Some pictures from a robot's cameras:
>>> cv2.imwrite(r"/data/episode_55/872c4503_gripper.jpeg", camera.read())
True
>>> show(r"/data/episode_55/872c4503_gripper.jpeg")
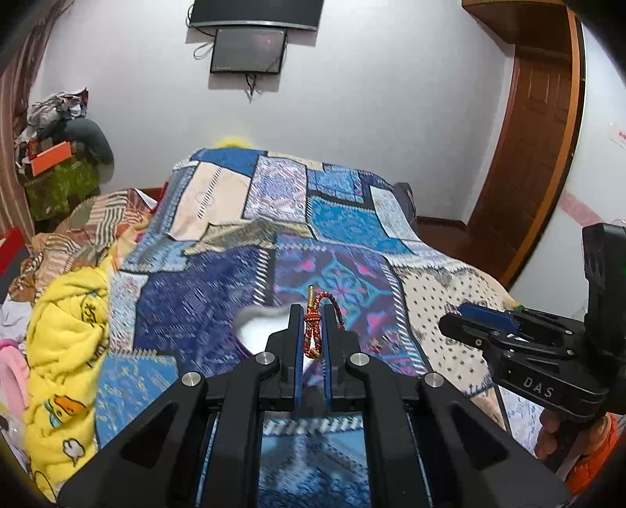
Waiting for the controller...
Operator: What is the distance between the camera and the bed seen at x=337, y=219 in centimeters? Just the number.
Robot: 66.1
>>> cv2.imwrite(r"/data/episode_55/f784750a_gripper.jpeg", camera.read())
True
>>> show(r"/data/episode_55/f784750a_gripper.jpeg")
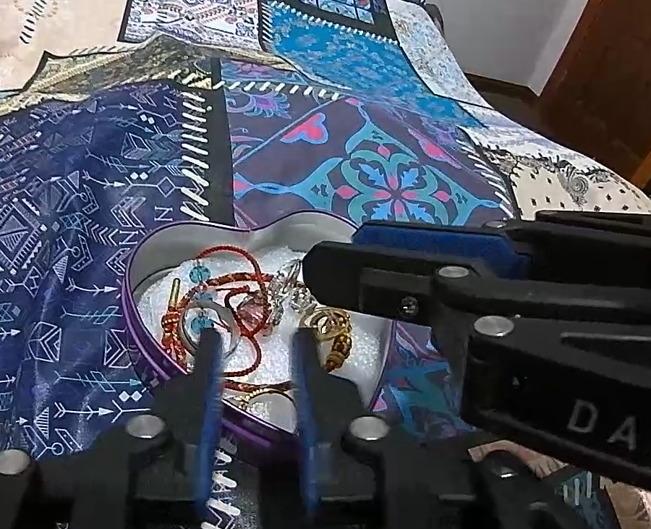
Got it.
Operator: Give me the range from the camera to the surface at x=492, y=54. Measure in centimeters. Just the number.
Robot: 182.2
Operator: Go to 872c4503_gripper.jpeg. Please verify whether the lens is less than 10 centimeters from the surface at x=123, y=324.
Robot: no
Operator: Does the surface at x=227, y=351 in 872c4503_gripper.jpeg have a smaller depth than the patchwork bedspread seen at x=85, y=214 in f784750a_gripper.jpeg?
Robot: no
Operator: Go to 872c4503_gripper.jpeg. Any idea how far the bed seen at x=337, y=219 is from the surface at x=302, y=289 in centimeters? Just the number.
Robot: 37.4
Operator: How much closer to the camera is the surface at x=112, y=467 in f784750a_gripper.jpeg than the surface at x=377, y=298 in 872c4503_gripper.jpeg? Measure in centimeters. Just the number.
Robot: 26.8
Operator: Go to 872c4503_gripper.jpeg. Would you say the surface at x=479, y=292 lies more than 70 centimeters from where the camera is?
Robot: no
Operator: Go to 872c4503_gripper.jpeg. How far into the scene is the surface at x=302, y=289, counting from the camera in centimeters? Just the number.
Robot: 32.5
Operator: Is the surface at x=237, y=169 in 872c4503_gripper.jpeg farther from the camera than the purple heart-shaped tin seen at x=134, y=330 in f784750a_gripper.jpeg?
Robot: yes
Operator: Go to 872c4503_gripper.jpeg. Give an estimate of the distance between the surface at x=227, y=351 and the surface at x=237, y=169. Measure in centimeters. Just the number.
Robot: 58.2
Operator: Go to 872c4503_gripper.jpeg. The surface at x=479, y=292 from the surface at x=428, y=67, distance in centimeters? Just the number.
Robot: 164.6
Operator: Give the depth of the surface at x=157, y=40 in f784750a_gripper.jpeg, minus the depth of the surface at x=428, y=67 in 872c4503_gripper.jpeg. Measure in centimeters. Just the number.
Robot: -79.5
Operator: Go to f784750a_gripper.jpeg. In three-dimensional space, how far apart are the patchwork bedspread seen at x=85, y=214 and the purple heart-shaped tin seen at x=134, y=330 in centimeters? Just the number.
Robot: 6.8
